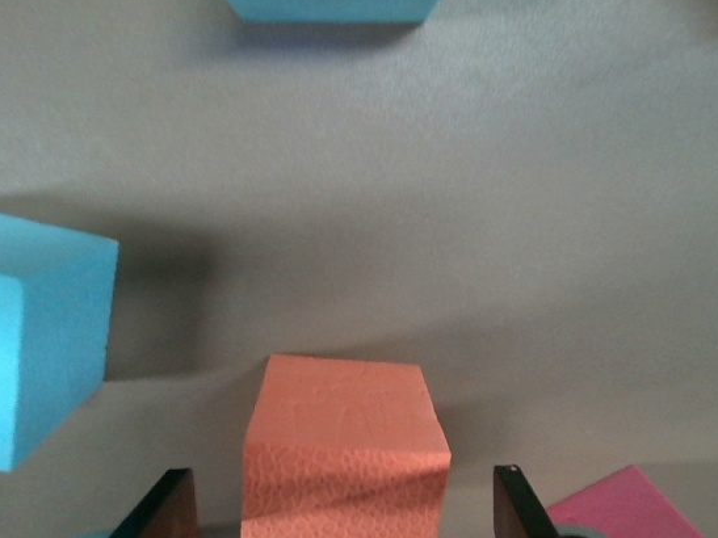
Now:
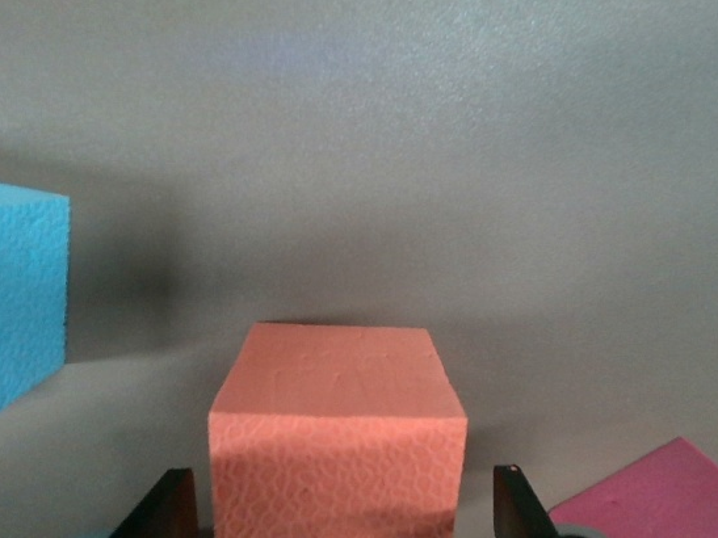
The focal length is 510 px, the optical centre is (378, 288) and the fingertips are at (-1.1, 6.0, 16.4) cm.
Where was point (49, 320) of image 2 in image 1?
[95, 347]
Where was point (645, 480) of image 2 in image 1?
[598, 502]
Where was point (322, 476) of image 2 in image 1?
[332, 496]
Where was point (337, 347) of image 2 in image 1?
[344, 381]
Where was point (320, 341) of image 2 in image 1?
[329, 375]
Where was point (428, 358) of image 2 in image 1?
[420, 396]
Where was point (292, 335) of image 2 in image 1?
[305, 368]
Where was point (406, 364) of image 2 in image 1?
[402, 400]
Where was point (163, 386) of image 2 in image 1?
[189, 403]
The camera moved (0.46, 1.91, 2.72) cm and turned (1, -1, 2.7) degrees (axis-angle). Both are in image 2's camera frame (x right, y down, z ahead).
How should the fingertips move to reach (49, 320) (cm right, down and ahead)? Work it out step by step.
Same point in image 1: (95, 347)
Lens distortion: small
Corrected for the turn = (95, 347) rotated by (-1, 1, -2.7) degrees = (109, 368)
Disparity in x = 109 - 49 = 60 px
Pixels from centre = 109 - 378 = -269 px
Depth = (focal length * move right - pixels from centre * move ahead) / disparity = (510 * 0.46 - (-269) * 2.72) / 60 = (234.6 - (-731.68)) / 60 = 966.28 / 60 = 16.1 cm
Right of the camera = (x - centre x) * depth / focal length = (49 - 378) * 16.1 / 510 = -10.4 cm
Down from the camera = (y - centre y) * depth / focal length = (320 - 288) * 16.1 / 510 = 1.0 cm
From the fingertips = (right, down, depth) - fingertips = (-10.4, 1.0, 16.1) - (-1.1, 6.0, 16.4) = (-9.3, -5.0, -0.3) cm
If I closed now, would that point be between the fingertips? no
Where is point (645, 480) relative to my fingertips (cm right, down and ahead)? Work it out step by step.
Same point in image 1: (598, 502)
Lens distortion: small
Corrected for the turn = (598, 502) rotated by (-1, 1, -2.7) degrees = (621, 503)
Disparity in x = 621 - 645 = -24 px
Pixels from centre = 621 - 378 = 243 px
Depth = (focal length * move right - pixels from centre * move ahead) / disparity = (510 * 0.46 - 243 * 2.72) / (-24) = (234.6 - 660.96) / (-24) = -426.36 / (-24) = 17.8 cm
Right of the camera = (x - centre x) * depth / focal length = (645 - 378) * 17.8 / 510 = 9.3 cm
Down from the camera = (y - centre y) * depth / focal length = (480 - 288) * 17.8 / 510 = 6.7 cm
From the fingertips = (right, down, depth) - fingertips = (9.3, 6.7, 17.8) - (-1.1, 6.0, 16.4) = (10.4, 0.7, 1.4) cm
If I closed now, would that point be between the fingertips? no
